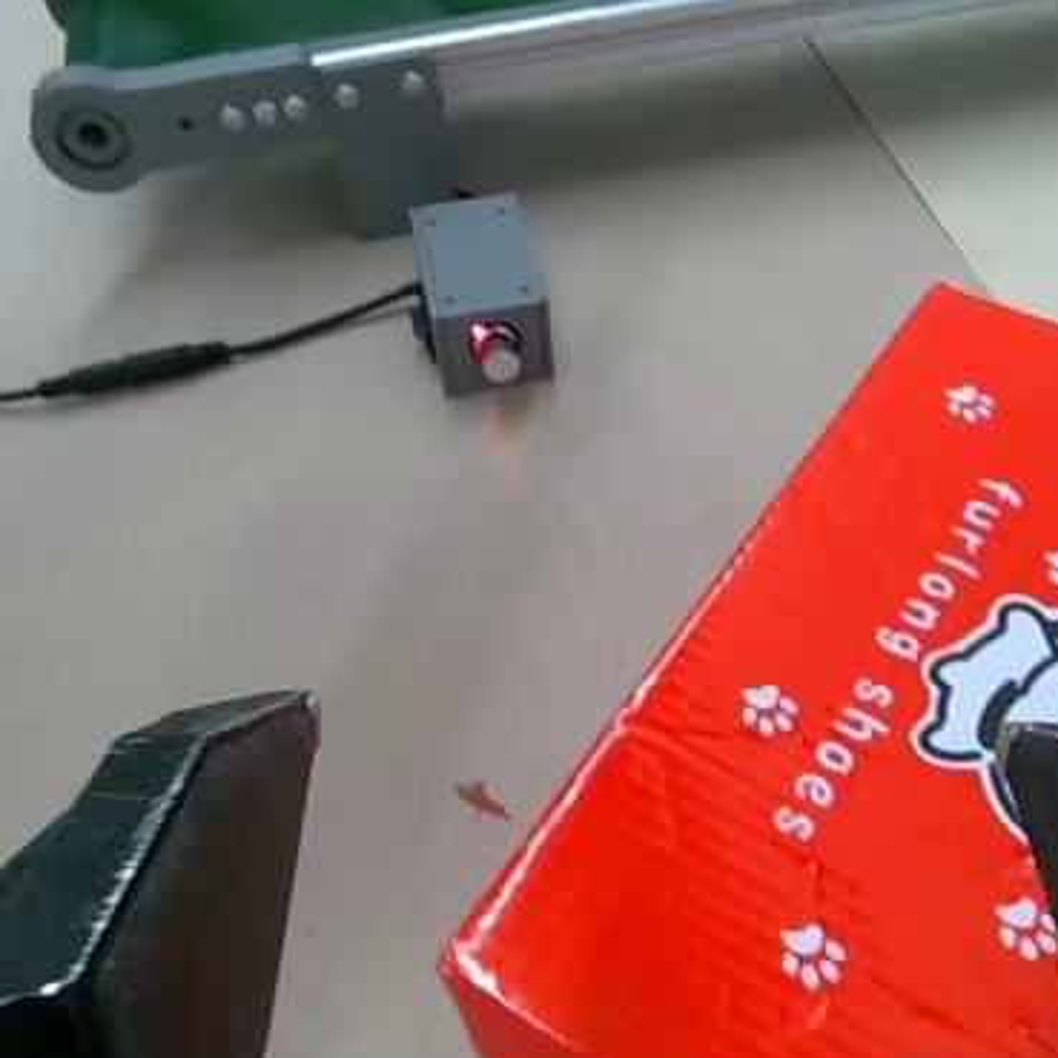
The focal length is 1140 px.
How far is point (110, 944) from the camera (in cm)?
6.2
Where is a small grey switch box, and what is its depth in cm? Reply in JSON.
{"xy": [483, 288], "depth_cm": 35.9}
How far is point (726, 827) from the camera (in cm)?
19.7
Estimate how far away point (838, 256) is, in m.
0.416
